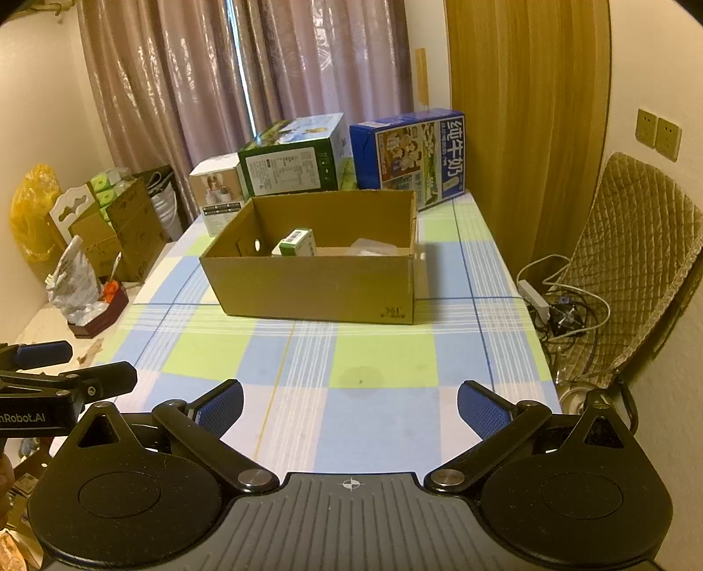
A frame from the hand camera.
* **camera distance difference pixel x=142, y=213 vs pixel x=544, y=119 (mm):** 642
* **depth at pixel x=608, y=272 (mm):** 700
* **which farther pixel x=606, y=223 vs pixel x=93, y=270:** pixel x=93, y=270
* **pixel x=142, y=213 to pixel x=606, y=223 dist (mm):** 1856
* **nearer to lens (pixel x=357, y=119 / pixel x=332, y=159):** pixel x=332, y=159
* **dist pixel x=332, y=159 to pixel x=608, y=272 (mm):** 780
